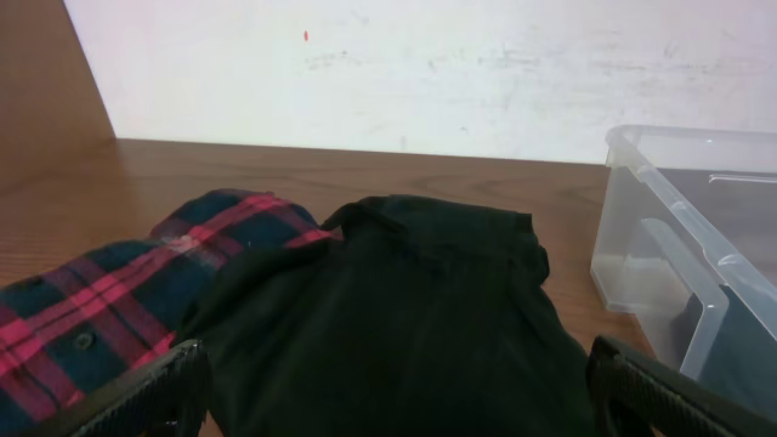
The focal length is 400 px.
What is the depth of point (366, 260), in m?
0.313
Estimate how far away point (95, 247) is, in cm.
40.5
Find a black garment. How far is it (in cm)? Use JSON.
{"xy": [401, 317], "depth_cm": 27.2}
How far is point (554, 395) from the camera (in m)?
0.229
